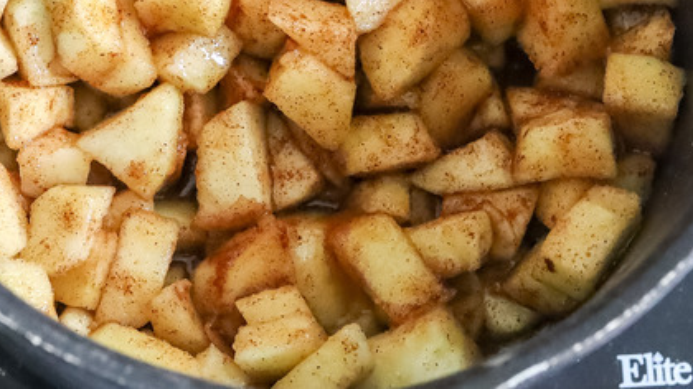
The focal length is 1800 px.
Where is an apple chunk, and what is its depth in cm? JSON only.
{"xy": [141, 140], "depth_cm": 30.6}
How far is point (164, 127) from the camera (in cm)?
30.6
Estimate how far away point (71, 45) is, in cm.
30.5
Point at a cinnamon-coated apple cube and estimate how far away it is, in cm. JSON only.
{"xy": [576, 251], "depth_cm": 29.5}
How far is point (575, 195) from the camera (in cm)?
30.6
